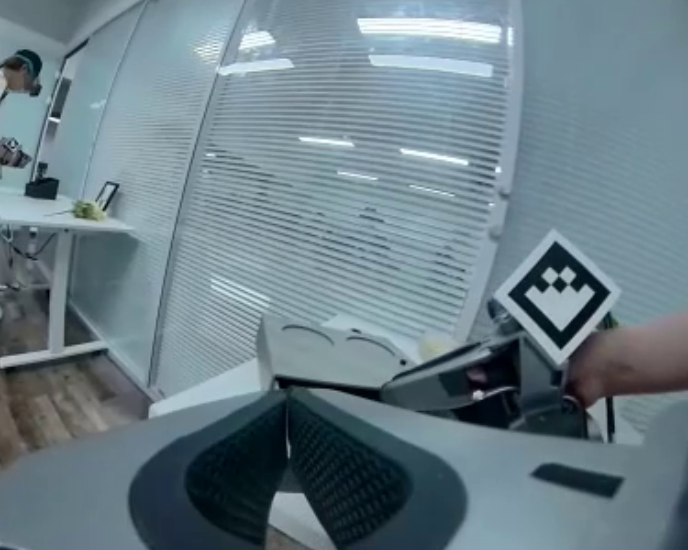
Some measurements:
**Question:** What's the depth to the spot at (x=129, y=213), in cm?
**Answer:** 111.1

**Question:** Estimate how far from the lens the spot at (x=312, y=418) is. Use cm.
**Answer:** 9.2

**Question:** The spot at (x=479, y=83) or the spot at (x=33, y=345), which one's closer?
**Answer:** spot at (x=479, y=83)

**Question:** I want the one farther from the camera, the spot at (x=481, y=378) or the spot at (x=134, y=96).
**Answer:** spot at (x=134, y=96)

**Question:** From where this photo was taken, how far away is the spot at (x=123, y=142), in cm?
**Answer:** 113.4

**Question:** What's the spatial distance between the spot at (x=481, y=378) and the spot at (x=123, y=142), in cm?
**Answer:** 180.4

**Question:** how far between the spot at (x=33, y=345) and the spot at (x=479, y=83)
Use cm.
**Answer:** 225.3

